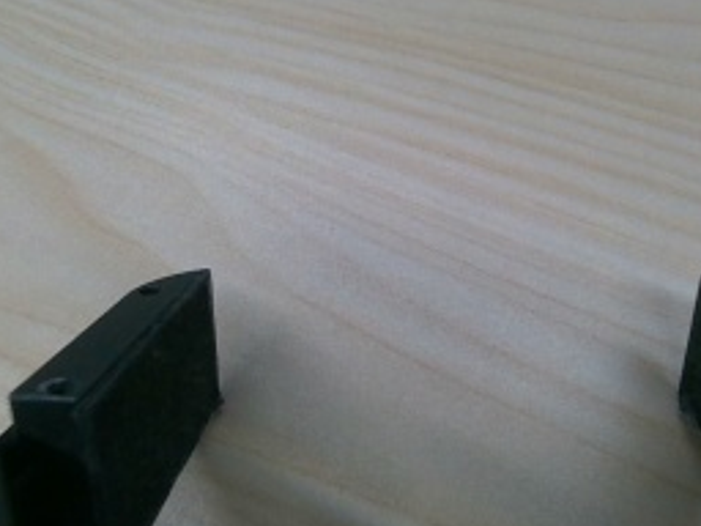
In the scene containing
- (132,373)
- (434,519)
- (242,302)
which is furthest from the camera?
(242,302)

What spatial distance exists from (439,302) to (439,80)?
0.185 feet

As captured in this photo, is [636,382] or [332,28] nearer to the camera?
[636,382]

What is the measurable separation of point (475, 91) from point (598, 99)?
28mm

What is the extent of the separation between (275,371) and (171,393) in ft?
0.100

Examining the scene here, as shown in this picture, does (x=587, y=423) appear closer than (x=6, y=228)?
Yes

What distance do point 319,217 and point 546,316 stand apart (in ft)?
0.157

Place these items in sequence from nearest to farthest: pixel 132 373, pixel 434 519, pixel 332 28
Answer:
pixel 132 373, pixel 434 519, pixel 332 28

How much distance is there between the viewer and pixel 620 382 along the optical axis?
10.0cm

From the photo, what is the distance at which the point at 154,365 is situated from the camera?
0.236 ft

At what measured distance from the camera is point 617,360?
10.2cm

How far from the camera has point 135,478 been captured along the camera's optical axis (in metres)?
0.068

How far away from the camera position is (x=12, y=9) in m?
0.156

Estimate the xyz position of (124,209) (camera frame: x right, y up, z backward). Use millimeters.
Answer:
(-45, 11, -124)

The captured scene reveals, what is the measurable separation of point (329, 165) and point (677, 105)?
80 mm

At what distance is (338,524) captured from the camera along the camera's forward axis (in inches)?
3.63

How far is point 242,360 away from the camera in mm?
106

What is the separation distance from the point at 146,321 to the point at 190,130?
70 mm

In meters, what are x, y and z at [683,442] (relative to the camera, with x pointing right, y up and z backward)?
(0.055, -0.030, -0.094)

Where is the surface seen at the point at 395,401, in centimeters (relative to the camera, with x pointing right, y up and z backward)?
(0.8, -2.3, -10.1)

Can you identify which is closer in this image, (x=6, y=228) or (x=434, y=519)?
(x=434, y=519)

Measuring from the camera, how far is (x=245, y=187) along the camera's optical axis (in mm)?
124

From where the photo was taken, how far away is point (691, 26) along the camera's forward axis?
141mm
